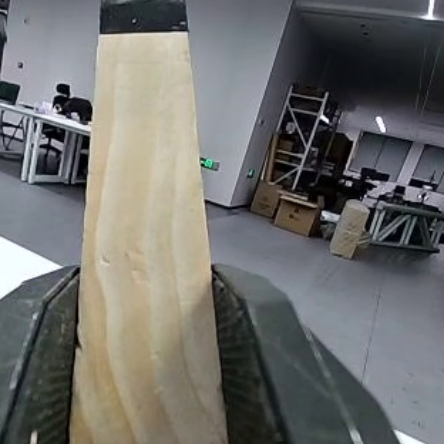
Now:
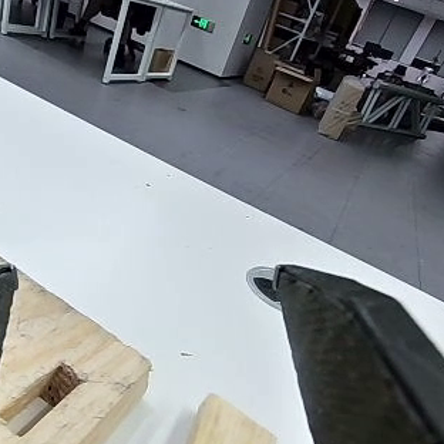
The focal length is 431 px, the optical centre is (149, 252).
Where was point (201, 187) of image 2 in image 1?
hidden
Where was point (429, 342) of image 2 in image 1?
on the gripper
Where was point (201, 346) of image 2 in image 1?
out of view
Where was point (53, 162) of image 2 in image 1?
hidden
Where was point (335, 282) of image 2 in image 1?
on the gripper
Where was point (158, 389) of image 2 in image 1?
out of view
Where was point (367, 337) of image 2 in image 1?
on the gripper
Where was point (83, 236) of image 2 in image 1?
out of view
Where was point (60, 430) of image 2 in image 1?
out of view
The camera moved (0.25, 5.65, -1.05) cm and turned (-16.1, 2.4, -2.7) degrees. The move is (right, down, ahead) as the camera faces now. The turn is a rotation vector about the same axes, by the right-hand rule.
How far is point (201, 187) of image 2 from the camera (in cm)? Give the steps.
In image 1: hidden, so can't triangulate
Depth ≈ 47.5 cm
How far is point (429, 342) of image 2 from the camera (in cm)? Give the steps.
In image 1: it moves with the camera, so can't triangulate
Depth ≈ 6.4 cm
